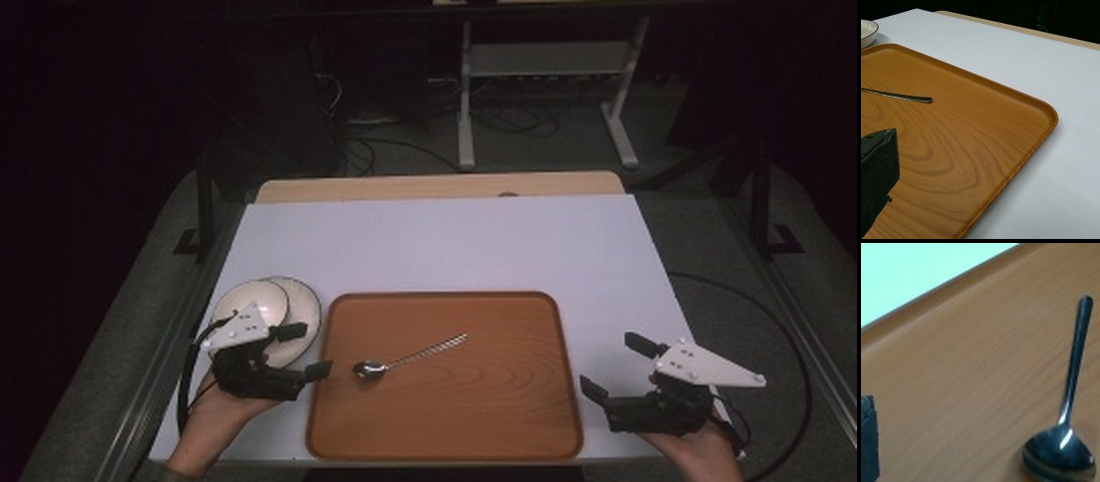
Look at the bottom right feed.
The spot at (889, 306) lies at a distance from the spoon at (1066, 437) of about 17.2 centimeters.
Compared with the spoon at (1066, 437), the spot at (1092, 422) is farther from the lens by 3.7 centimeters.
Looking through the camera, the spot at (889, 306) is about 28.7 centimeters away.
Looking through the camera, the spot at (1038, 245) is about 36.5 centimeters away.
